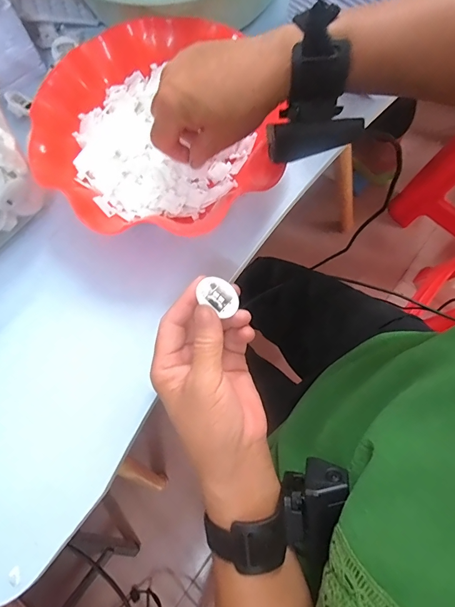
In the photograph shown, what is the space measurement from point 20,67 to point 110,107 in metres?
0.135

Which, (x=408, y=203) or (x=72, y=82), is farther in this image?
(x=408, y=203)

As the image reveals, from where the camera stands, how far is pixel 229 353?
29.5 cm

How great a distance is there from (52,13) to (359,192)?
3.154 ft

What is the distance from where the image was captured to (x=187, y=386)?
0.810ft

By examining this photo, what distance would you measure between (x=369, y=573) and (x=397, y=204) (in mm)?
1076

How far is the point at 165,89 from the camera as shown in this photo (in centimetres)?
26.3

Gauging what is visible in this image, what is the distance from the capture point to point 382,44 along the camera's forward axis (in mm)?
234

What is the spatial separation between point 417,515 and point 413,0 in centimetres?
28.8

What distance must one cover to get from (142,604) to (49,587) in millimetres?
220

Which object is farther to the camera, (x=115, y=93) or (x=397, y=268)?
(x=397, y=268)

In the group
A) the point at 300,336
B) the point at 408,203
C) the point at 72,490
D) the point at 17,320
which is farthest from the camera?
the point at 408,203

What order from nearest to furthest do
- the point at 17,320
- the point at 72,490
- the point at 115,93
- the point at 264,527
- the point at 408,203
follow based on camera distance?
the point at 264,527, the point at 72,490, the point at 17,320, the point at 115,93, the point at 408,203

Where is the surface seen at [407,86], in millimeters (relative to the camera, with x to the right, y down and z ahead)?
(124, -150, 258)

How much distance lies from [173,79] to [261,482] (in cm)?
28.3

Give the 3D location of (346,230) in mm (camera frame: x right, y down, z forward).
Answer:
(346, -211, 1086)

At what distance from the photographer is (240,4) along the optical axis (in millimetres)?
401

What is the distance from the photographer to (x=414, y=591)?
17.0cm

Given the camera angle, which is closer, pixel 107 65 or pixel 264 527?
pixel 264 527

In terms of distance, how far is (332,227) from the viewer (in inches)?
44.85

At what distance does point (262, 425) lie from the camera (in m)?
0.266

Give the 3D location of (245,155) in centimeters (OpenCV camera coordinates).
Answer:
(1.7, -14.4, 36.4)

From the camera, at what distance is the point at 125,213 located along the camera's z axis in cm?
34.3
